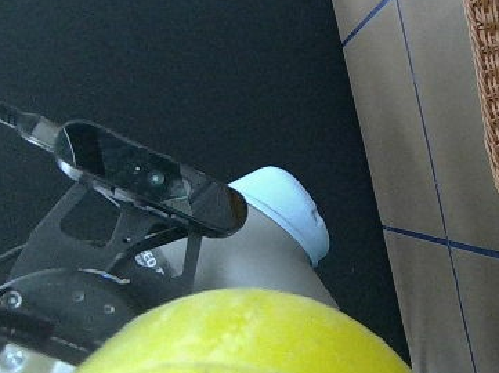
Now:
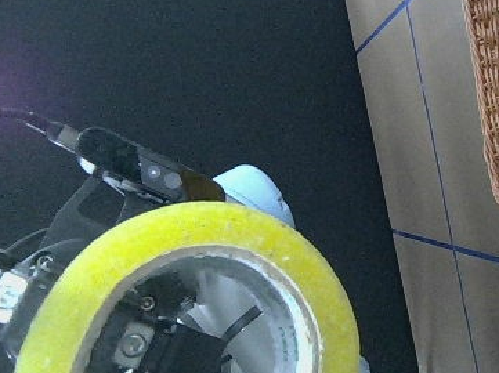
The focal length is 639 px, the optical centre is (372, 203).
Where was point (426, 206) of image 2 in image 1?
[419, 201]
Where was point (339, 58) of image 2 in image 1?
[324, 51]
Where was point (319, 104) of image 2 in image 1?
[306, 98]
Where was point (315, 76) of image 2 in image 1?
[301, 70]
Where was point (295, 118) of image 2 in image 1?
[281, 113]
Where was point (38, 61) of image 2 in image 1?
[12, 58]
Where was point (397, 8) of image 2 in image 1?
out of view
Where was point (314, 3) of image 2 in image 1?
out of view
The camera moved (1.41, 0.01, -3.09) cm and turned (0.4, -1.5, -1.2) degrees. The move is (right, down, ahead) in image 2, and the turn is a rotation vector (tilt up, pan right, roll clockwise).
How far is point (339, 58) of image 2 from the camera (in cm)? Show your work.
Same point in image 1: (324, 51)
Lens distortion: small
With the camera's turn undone = (324, 51) rotated by (-0.4, 1.5, 1.2) degrees = (344, 55)
Parallax in x = 344 - 339 = 5 px, too small to triangulate
Depth ≈ 141.0 cm
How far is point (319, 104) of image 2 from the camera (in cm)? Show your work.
Same point in image 1: (306, 98)
Lens distortion: small
With the camera's turn undone = (306, 98) rotated by (-0.4, 1.5, 1.2) degrees = (325, 102)
Parallax in x = 325 - 319 = 6 px, too small to triangulate
Depth ≈ 140.8 cm
